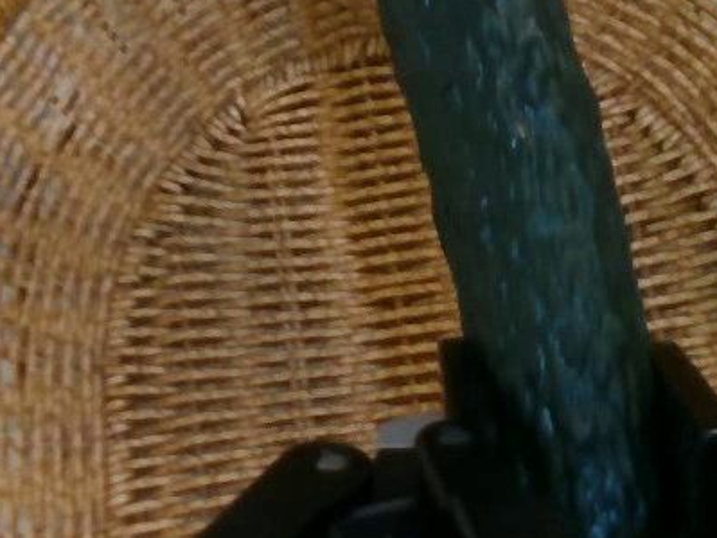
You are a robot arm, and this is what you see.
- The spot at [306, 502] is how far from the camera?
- Close to 5.0 inches.
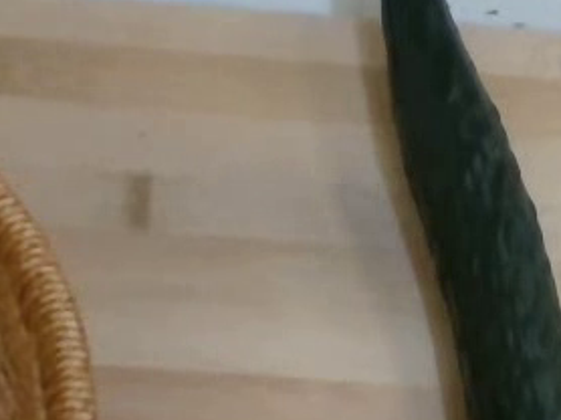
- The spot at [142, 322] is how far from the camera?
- Close to 15.6 inches.
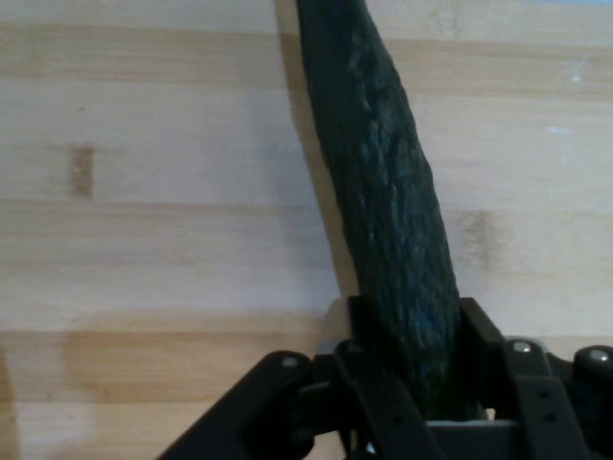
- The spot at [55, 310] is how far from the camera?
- Close to 8.2 inches.
